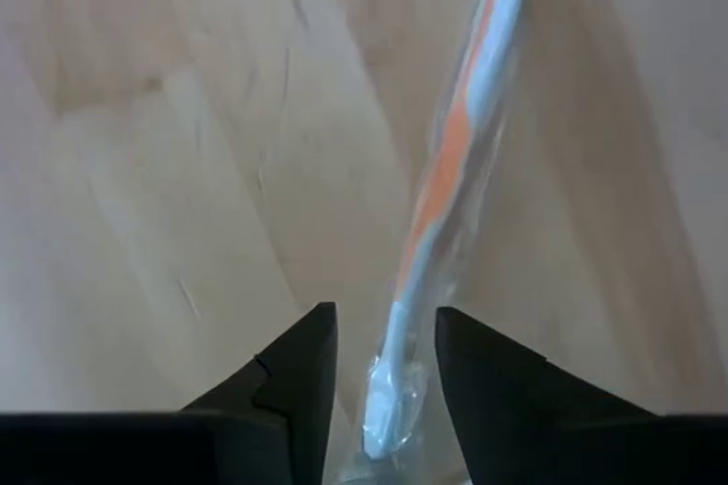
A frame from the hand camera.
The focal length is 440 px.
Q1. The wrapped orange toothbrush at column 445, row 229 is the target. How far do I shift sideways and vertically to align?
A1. 20 mm to the right / 14 mm up

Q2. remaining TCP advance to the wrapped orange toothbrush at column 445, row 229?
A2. 33 mm

